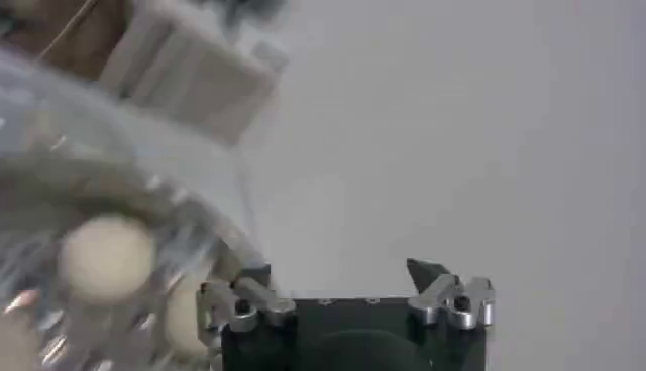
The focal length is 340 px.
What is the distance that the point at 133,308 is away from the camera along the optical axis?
1.005 feet

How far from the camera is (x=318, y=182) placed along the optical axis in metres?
0.657

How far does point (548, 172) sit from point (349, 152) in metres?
0.321

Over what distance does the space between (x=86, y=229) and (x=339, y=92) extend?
0.522 metres

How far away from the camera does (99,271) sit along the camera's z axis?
0.281 metres

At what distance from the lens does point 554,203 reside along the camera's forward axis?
408 millimetres

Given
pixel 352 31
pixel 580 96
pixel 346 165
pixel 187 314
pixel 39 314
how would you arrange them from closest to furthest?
pixel 39 314 → pixel 187 314 → pixel 580 96 → pixel 346 165 → pixel 352 31

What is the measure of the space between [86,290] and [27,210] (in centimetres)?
8.6

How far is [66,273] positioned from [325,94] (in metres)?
0.562

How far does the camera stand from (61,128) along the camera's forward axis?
53.5 cm

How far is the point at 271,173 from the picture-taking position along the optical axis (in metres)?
0.748

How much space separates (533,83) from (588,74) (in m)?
0.061

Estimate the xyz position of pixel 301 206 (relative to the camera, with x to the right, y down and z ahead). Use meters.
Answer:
(-0.051, 0.028, 0.666)

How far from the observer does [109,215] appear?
32.1cm

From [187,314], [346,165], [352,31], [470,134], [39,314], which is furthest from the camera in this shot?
[352,31]

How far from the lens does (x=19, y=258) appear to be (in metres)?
0.264

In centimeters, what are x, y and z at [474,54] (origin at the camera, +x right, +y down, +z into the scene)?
(23.6, -21.9, 53.1)

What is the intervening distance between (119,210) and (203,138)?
505 mm

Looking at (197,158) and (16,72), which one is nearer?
(16,72)

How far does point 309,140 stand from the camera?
70.6 centimetres

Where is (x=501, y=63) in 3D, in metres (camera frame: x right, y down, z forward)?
(0.262, -0.195, 0.500)

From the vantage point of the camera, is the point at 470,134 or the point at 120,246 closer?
the point at 120,246

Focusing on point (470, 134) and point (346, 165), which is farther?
point (346, 165)
